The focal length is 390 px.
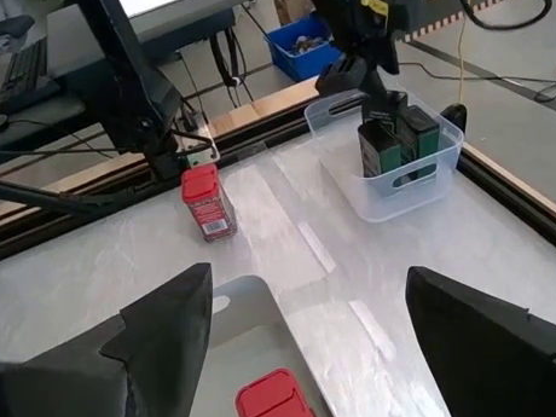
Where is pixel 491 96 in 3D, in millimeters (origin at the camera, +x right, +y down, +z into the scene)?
(1148, -605, 2123)

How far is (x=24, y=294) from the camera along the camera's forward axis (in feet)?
1.822

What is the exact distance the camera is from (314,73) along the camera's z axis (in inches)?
100.51

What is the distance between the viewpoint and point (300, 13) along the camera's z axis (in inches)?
111.80

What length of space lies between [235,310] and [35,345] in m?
0.284

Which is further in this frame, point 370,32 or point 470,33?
point 470,33

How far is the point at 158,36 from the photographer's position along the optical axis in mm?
876

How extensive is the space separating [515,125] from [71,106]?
193.1 cm

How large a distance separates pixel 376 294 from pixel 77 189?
572 millimetres

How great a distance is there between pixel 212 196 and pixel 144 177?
24.8cm

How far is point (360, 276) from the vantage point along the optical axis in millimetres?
445

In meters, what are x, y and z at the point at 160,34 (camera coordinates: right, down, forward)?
(-0.263, -0.387, 0.875)

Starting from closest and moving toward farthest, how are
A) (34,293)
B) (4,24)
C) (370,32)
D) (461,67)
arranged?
(370,32) < (34,293) < (461,67) < (4,24)

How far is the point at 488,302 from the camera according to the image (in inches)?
3.19

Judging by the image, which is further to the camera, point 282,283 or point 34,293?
point 34,293

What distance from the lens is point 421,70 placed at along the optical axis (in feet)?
8.130

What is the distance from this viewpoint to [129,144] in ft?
1.941

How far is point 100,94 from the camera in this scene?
865mm

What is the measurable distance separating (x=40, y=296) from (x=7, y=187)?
0.543 ft

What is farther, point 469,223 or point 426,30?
point 426,30

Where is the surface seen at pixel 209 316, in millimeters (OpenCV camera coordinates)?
(-18, 28, 101)

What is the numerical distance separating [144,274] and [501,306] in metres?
0.506

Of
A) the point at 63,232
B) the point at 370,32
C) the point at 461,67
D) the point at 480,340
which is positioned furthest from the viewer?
the point at 461,67
